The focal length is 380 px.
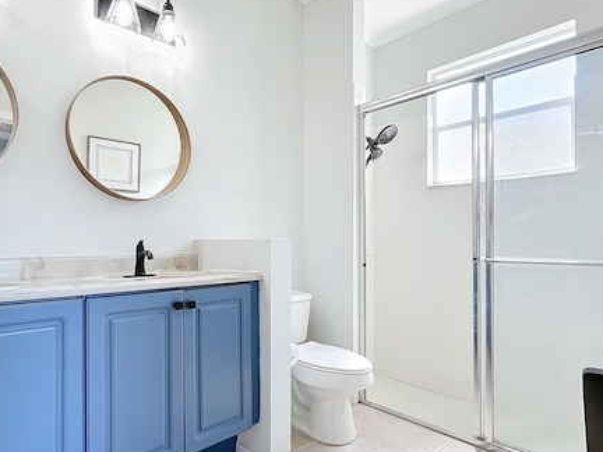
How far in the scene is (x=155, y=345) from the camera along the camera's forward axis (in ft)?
4.30

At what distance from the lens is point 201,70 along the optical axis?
2085 mm

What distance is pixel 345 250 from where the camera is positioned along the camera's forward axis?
96.7 inches

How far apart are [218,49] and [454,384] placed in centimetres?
255

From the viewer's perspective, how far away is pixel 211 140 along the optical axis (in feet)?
6.94

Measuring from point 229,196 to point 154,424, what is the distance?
1289mm

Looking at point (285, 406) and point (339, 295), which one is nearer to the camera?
point (285, 406)

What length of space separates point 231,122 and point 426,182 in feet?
4.49

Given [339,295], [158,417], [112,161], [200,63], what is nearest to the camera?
[158,417]

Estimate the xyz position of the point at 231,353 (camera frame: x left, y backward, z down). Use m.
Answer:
(0.31, -1.56, 0.55)

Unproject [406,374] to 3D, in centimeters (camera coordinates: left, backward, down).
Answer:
(-73, -272, 106)

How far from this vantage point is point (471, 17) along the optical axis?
9.57 feet

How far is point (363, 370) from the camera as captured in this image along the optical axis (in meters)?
1.88

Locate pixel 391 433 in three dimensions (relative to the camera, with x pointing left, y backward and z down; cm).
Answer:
(-49, -210, 116)

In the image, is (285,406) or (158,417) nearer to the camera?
(158,417)

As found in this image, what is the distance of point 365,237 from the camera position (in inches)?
98.7

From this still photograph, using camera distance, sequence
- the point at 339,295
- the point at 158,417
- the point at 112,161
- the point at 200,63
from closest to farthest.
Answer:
the point at 158,417, the point at 112,161, the point at 200,63, the point at 339,295

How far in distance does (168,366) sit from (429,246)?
1881 millimetres

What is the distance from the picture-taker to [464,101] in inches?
95.4

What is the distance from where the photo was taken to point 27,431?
99 cm

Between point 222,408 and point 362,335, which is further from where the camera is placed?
point 362,335

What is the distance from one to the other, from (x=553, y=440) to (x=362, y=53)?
243 cm

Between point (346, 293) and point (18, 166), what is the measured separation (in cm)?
188
